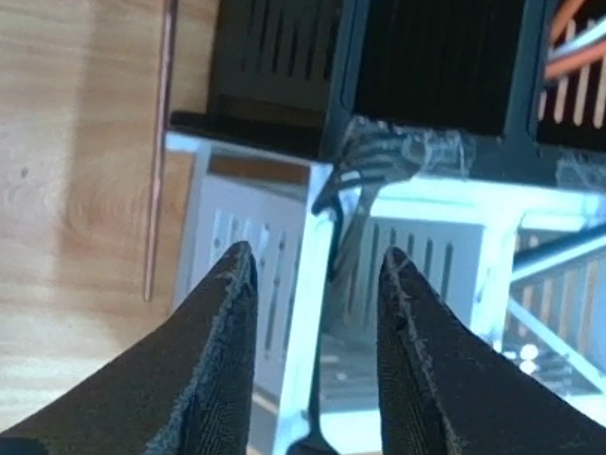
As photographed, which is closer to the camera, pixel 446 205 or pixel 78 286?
pixel 446 205

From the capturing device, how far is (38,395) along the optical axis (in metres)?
0.443

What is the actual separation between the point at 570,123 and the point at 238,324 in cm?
35.6

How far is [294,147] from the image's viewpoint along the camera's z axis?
1.208 feet

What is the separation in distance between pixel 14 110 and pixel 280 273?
136 millimetres

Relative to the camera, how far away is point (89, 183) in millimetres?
436

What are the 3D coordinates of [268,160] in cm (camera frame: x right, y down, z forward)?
(-1.5, -2.9, 41.5)

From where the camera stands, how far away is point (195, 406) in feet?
0.288

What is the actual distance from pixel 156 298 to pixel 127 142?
7.6 cm

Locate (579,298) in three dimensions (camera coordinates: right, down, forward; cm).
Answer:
(13.0, 3.3, 45.7)

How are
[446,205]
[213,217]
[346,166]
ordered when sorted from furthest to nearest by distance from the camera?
[213,217] → [446,205] → [346,166]

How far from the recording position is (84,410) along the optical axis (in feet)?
0.283

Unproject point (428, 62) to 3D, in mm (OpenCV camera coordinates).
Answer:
(54, -72, 415)

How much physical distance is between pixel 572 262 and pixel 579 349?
5.9cm

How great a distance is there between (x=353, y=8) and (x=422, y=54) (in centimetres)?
7.6

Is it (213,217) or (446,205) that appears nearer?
(446,205)

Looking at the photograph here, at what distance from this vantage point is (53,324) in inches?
17.34

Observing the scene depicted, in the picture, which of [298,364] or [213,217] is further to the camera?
[213,217]

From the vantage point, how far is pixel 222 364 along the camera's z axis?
0.097 meters

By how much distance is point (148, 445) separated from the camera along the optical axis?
0.251 feet

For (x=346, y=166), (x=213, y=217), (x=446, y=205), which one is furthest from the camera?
(x=213, y=217)

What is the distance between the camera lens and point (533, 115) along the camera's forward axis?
1.278 feet

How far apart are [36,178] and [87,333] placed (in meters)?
0.076
